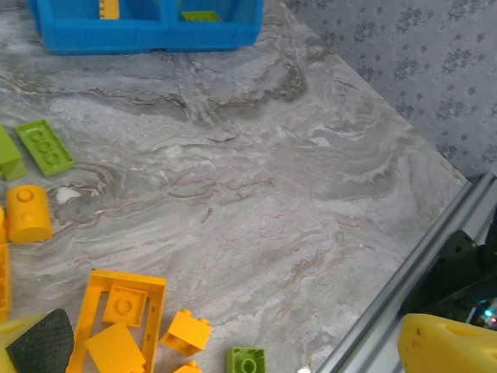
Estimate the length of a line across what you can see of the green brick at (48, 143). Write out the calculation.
Real size ≈ 3.3 cm
Edges: (31, 155), (59, 137)
Apparent size = √((59 − 31)² + (155 − 137)²) = 33 px
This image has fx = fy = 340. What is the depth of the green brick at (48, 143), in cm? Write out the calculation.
Depth = focal length × real size / apparent size = 340 × 3.3 / 33 = 34.0 cm
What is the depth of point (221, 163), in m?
0.43
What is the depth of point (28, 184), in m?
0.30
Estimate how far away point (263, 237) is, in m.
0.39
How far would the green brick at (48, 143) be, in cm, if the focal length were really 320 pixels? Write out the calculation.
Depth = focal length × real size / apparent size = 320 × 3.3 / 33 = 32.0 cm
